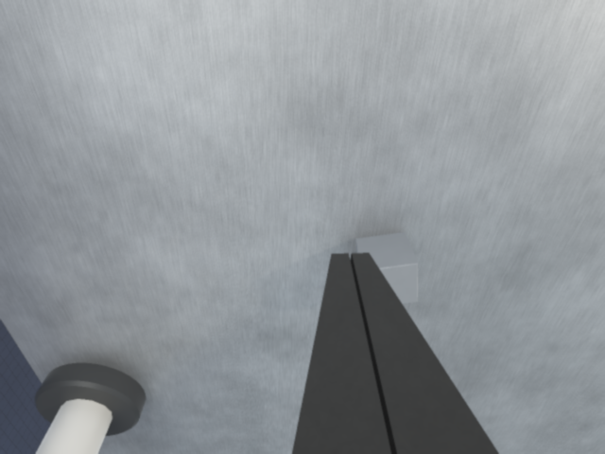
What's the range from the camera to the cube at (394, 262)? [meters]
0.224 m
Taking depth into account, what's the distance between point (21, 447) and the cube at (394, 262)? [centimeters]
74.5 cm
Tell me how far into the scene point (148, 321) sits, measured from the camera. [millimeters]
294 mm
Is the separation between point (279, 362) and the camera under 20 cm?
no
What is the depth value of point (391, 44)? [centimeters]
18.3 cm
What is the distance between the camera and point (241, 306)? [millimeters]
287 mm
